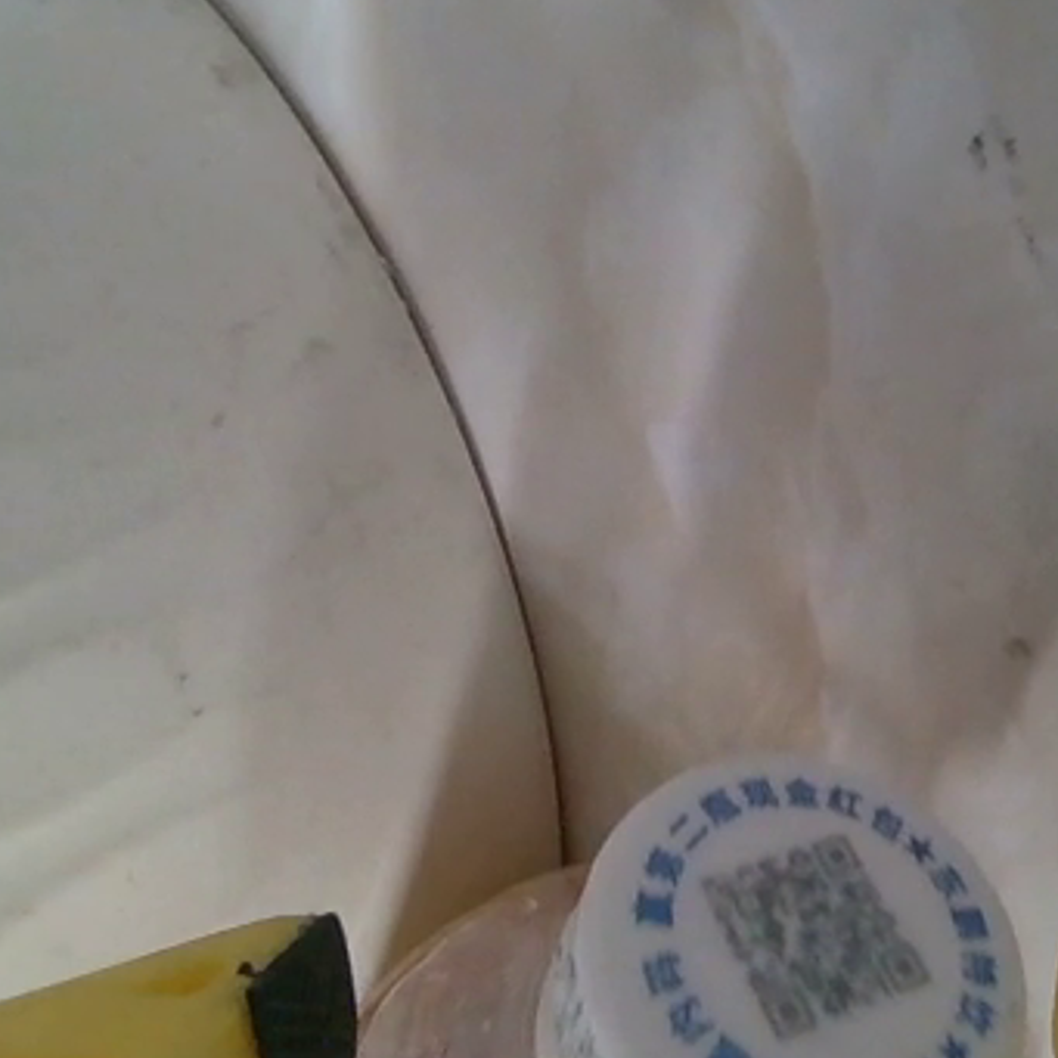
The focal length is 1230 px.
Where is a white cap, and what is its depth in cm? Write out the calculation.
Pixel: (780, 1016)
Opposite edges: (541, 1003), (1022, 1003)
Span in pixels = 1022 - 541 = 481 px
True span: about 3.1 cm
Distance from the camera = focal length * true span / span in pixels = 1230 * 3.1 / 481 = 7.9 cm
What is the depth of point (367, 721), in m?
0.13
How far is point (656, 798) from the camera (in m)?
0.08
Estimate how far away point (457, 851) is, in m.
0.15
